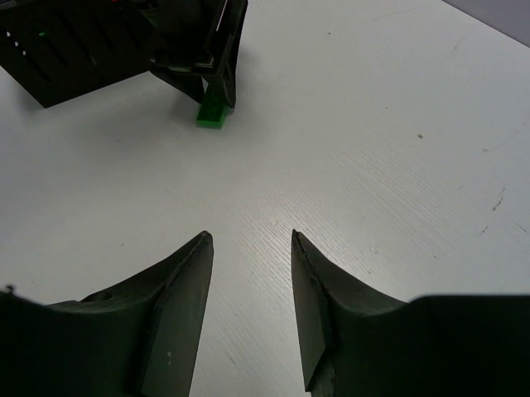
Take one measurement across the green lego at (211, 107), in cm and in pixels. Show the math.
Actual size ≈ 3.4 cm
Opposite edges: (201, 104), (225, 112)
Apparent size = sqrt((225 - 201)^2 + (112 - 104)^2) = 25 px
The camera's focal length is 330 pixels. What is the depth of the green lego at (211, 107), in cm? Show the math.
Distance from the camera = focal length * actual size / apparent size = 330 * 3.4 / 25 = 44.9 cm
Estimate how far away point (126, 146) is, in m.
0.414
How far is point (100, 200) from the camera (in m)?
0.384
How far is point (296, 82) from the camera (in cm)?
43.6
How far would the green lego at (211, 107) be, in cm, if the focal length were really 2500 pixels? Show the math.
Distance from the camera = focal length * actual size / apparent size = 2500 * 3.4 / 25 = 340.0 cm
